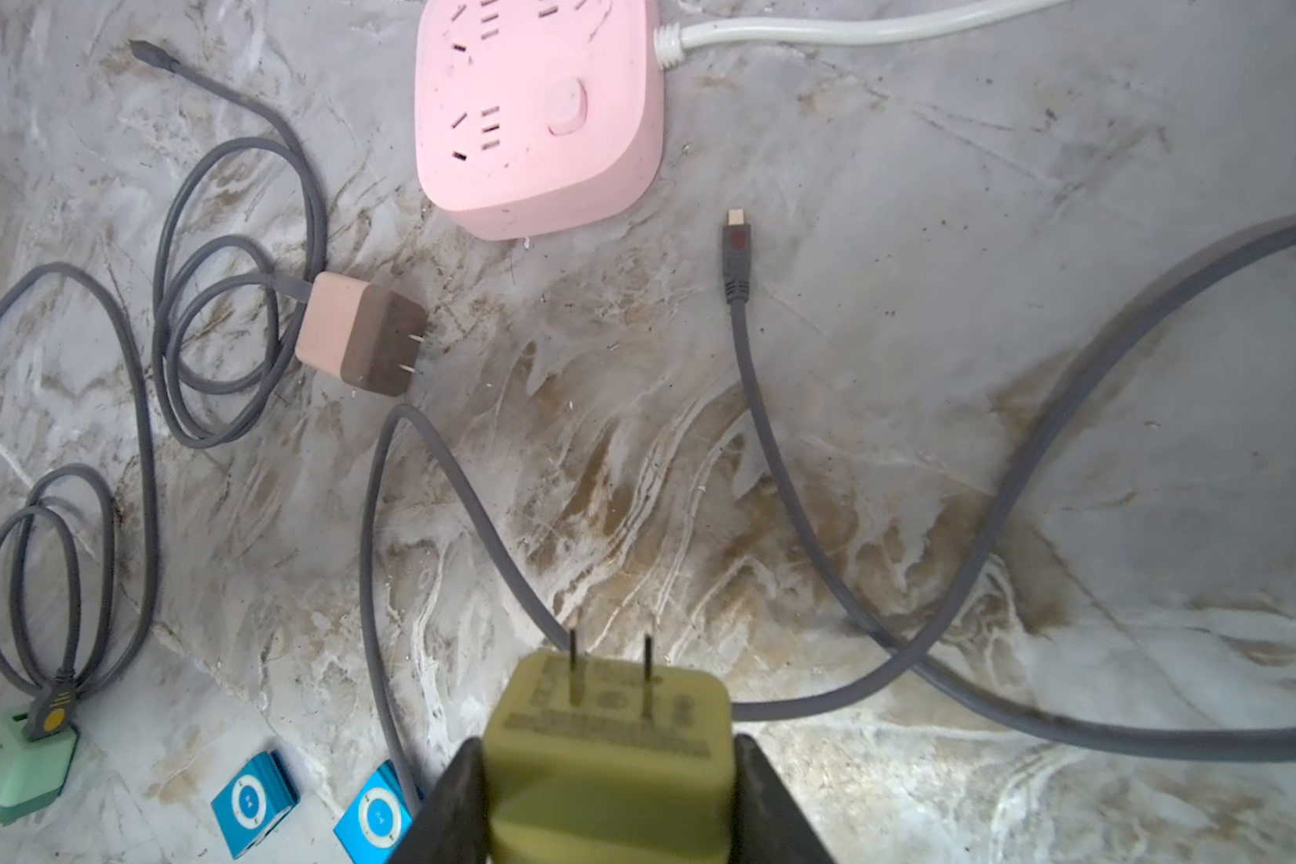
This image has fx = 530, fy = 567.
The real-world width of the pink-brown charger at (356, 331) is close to 4.7 cm.
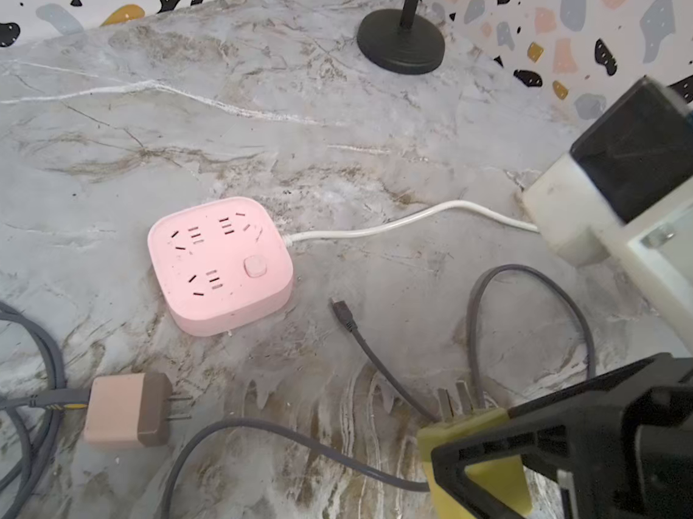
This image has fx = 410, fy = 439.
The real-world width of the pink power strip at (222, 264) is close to 9.8 cm.
